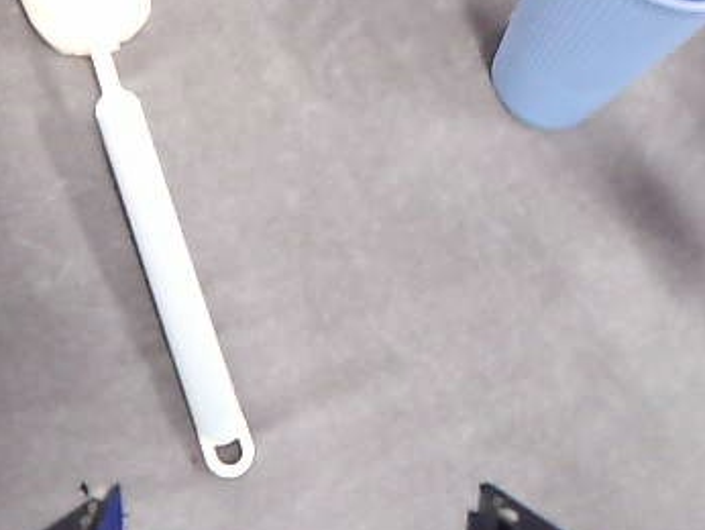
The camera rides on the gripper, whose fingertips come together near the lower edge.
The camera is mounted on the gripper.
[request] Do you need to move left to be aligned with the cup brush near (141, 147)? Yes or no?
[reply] yes
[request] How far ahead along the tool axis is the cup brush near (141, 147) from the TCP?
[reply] The gripper's remaining advance to be level with the cup brush near (141, 147) is 274 mm.
